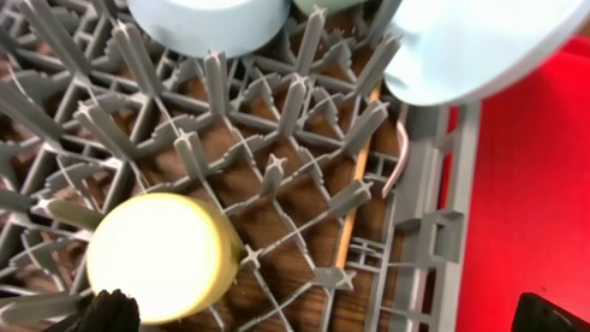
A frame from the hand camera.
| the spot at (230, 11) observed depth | 249 mm |
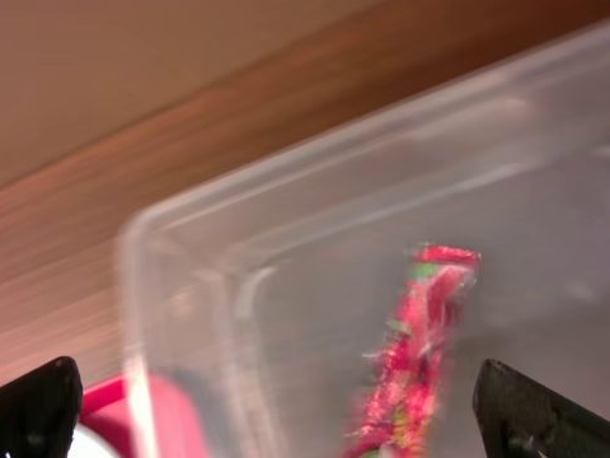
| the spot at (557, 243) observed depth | 252 mm |
